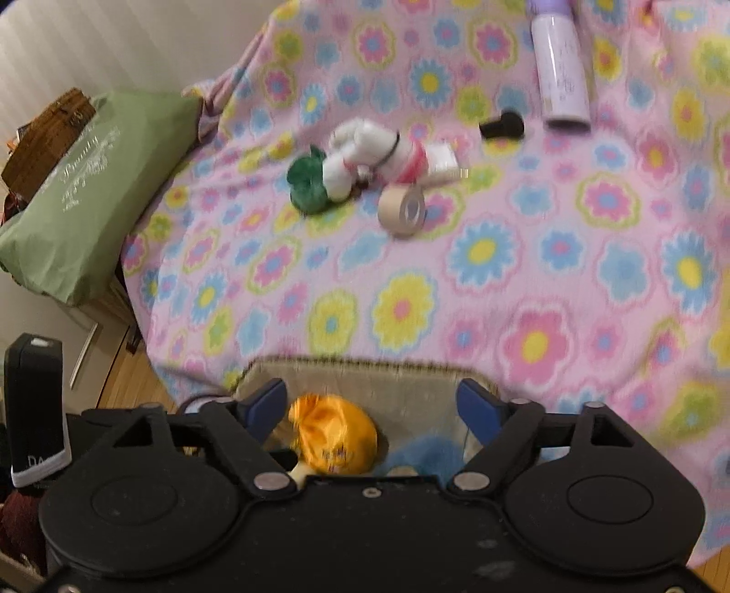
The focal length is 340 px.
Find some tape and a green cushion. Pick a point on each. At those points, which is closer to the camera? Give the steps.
Tape: at (401, 206), depth ≈ 30.1 cm
Green cushion: at (107, 190), depth ≈ 42.3 cm
Depths: 30.1 < 42.3
Closer: tape
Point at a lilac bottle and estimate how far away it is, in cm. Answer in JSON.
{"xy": [564, 91], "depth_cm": 29.2}
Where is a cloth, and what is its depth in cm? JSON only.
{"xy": [571, 273], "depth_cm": 23.5}
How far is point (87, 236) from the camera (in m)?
0.396
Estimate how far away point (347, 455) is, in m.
0.259
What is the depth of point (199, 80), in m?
0.530
